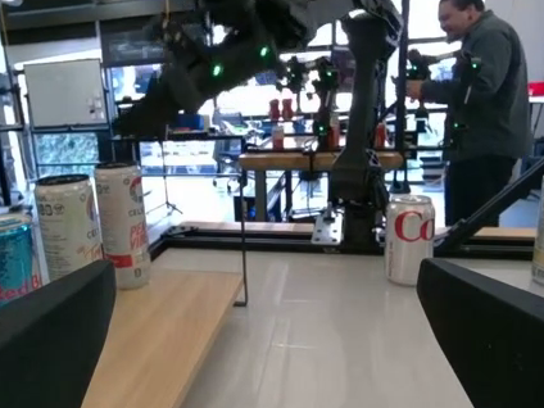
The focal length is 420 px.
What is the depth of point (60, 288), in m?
0.087
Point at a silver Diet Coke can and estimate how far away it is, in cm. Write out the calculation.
Pixel: (411, 213)
Edges: (409, 195), (409, 285)
Span in the image = 285 - 195 = 90 px
Physical span ≈ 12.9 cm
Distance = focal length × physical span / span in the image = 420 × 12.9 / 90 = 60.2 cm
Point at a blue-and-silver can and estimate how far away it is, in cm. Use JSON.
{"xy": [0, 234], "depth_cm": 34.7}
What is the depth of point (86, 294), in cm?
9.0
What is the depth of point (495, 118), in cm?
176.1
